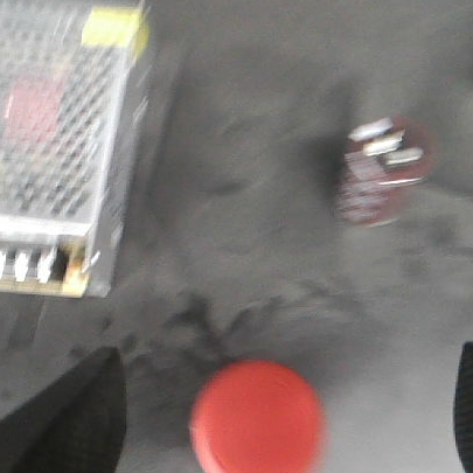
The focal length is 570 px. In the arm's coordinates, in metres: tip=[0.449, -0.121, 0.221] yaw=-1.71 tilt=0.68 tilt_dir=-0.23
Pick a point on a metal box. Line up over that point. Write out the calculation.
Metal box: pixel (37, 137)
Going straight down, the gripper lands at: (276, 393)
Gap right in the image ~ -0.099 m
Gap up in the image ~ 0.105 m
Image right, in the arm's axes = (cos(yaw), sin(yaw)) = (cos(-1.71), sin(-1.71)) = (-0.139, -0.990)
Image up, in the arm's axes = (-sin(yaw), cos(yaw)) = (0.990, -0.139)
Move = gap right * image right + gap up * image up = -0.099 * (-0.139, -0.990) + 0.105 * (0.990, -0.139) = (0.118, 0.083) m
New position = tip + move = (0.449, -0.121) + (0.118, 0.083) = (0.567, -0.038) m
Length of the move = sqrt(0.118**2 + 0.083**2) = 0.144 m
Lined up already (within 0.02 m)? 0.144 >= 0.02, so no
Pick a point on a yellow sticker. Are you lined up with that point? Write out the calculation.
Yellow sticker: pixel (115, 29)
Going straight down, the gripper lands at: (276, 393)
Gap right in the image ~ -0.072 m
Gap up in the image ~ 0.161 m
Image right, in the arm's axes = (cos(yaw), sin(yaw)) = (cos(-1.71), sin(-1.71)) = (-0.139, -0.990)
Image up, in the arm's axes = (-sin(yaw), cos(yaw)) = (0.990, -0.139)
Move = gap right * image right + gap up * image up = -0.072 * (-0.139, -0.990) + 0.161 * (0.990, -0.139) = (0.169, 0.049) m
New position = tip + move = (0.449, -0.121) + (0.169, 0.049) = (0.618, -0.072) m
Length of the move = sqrt(0.169**2 + 0.049**2) = 0.176 m
Lined up (within 0.02 m)? 0.176 >= 0.02, so no
